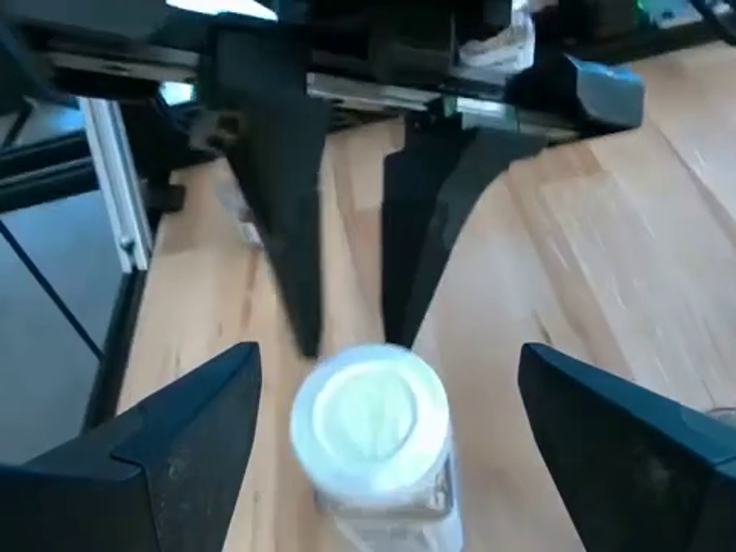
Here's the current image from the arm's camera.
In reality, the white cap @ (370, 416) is 43 mm wide.
